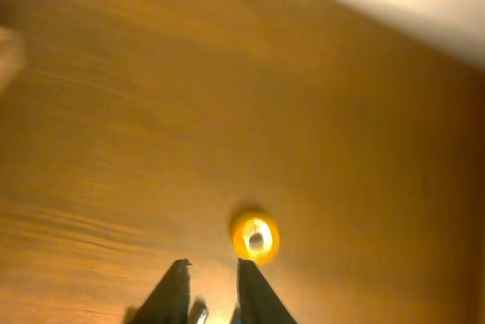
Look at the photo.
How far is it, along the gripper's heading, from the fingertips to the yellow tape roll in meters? 0.234m forward.
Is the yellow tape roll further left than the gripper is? No.
